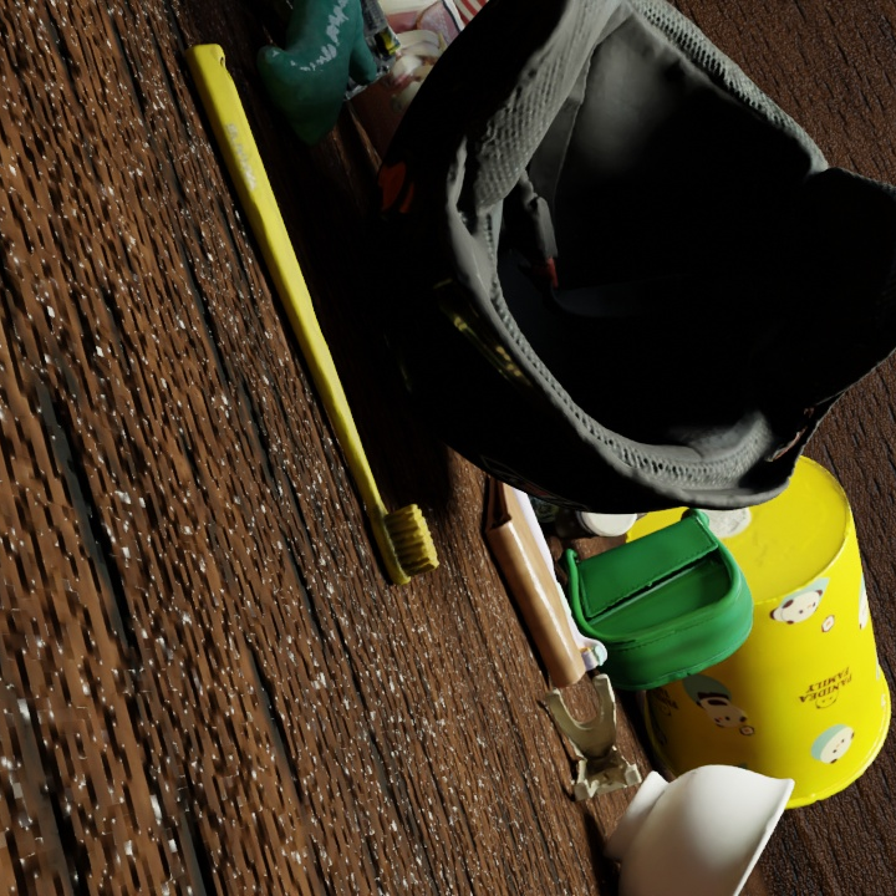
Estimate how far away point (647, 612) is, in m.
0.812
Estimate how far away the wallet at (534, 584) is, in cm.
66.2
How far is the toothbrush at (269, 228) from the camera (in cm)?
38.2
